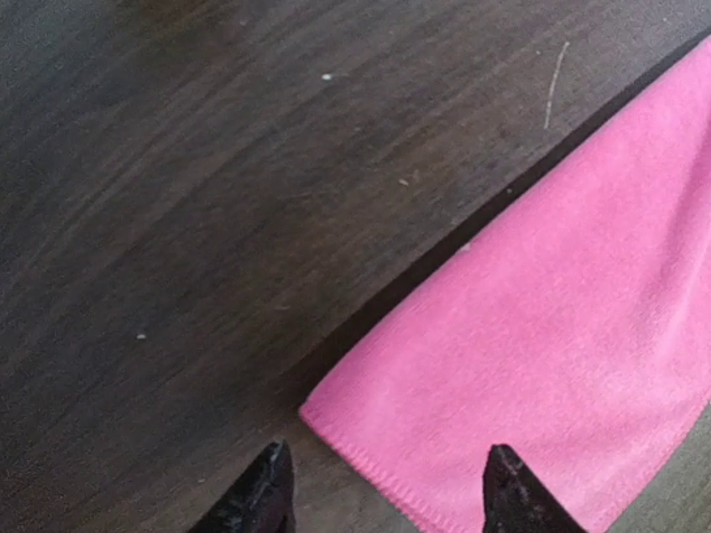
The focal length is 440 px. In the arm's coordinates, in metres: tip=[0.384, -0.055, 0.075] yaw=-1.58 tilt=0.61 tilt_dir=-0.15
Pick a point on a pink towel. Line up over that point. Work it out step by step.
Pink towel: at (575, 338)
Where the gripper would land: (372, 414)
Error right in the image ≈ 0.082 m
Error up in the image ≈ 0.026 m
Image right, in the arm's axes = (cos(yaw), sin(yaw)) = (cos(-1.58), sin(-1.58)) = (-0.009, -1.000)
Image up, in the arm's axes = (-sin(yaw), cos(yaw)) = (1.000, -0.009)
Move = error right · image right + error up · image up = 0.082 · (-0.009, -1.000) + 0.026 · (1.000, -0.009) = (0.025, -0.082) m
Goal = tip + move = (0.384, -0.055) + (0.025, -0.082) = (0.409, -0.137) m
Length of the move = √(0.025² + (-0.082)²) = 0.086 m
Lined up before the move (within 0.02 m)? 0.086 ≥ 0.02, so no
